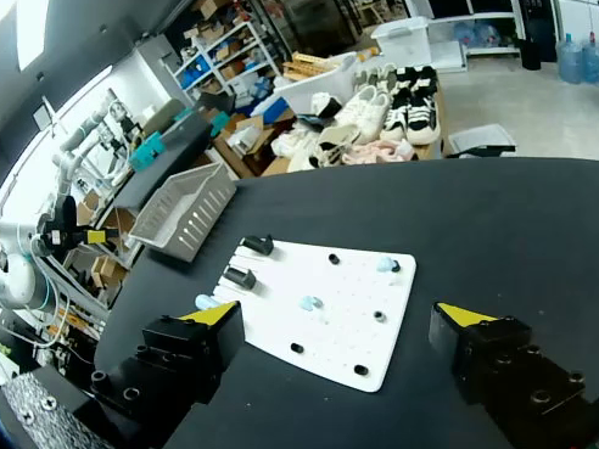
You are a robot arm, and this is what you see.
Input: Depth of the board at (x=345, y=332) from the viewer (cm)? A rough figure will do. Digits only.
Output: 26
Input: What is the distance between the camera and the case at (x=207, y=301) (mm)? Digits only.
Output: 317
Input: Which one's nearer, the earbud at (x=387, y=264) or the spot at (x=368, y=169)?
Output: earbud at (x=387, y=264)
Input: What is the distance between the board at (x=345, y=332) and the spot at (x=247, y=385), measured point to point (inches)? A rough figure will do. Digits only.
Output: 6
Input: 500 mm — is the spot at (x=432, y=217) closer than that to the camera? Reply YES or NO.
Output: YES
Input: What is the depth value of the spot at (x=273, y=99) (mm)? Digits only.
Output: 2231
